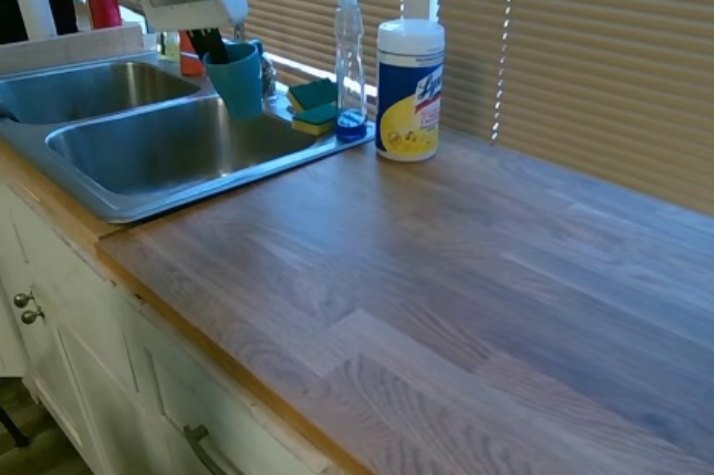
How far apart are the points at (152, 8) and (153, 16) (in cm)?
1.2
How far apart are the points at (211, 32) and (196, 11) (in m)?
0.040
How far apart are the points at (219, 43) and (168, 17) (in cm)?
8.3
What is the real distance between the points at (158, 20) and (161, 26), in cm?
1.0
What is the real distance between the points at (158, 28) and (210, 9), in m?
0.143
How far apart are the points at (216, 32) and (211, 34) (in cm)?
1.0
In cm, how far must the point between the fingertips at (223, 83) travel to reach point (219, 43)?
6.6
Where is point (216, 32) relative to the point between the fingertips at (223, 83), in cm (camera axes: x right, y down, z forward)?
0.1, -6.1, -5.6
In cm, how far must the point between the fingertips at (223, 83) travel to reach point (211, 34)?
8.4
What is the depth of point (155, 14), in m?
0.918
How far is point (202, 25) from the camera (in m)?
0.870
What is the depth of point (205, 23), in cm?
86.4
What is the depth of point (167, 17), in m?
0.905
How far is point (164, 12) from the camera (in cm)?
90.3
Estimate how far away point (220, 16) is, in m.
0.834
